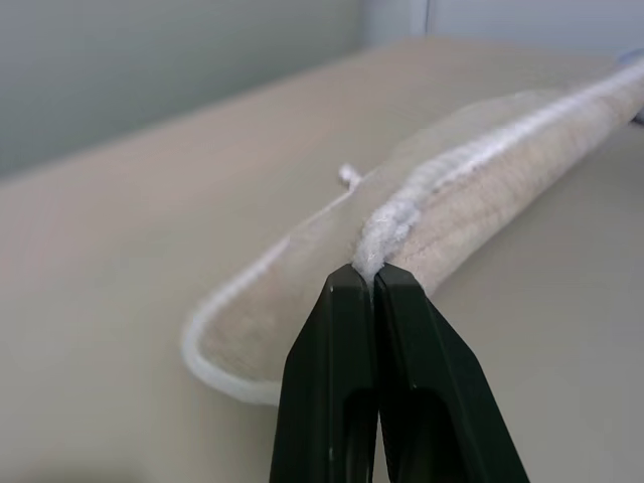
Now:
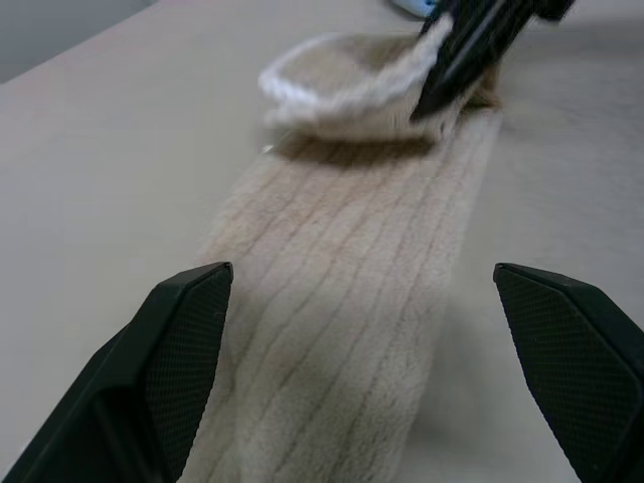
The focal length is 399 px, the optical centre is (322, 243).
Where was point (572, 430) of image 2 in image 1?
on the gripper
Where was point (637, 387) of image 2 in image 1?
on the gripper
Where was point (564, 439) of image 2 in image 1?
on the gripper
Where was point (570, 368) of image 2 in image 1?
on the gripper
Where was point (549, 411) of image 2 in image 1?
on the gripper
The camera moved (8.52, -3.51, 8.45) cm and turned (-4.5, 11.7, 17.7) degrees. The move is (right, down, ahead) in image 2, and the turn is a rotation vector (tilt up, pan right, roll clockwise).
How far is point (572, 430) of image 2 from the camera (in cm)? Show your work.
Match in image 1: it moves with the camera, so can't triangulate
Estimated depth ≈ 7.2 cm
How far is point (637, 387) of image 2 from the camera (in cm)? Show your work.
Match in image 1: it moves with the camera, so can't triangulate
Estimated depth ≈ 5.7 cm
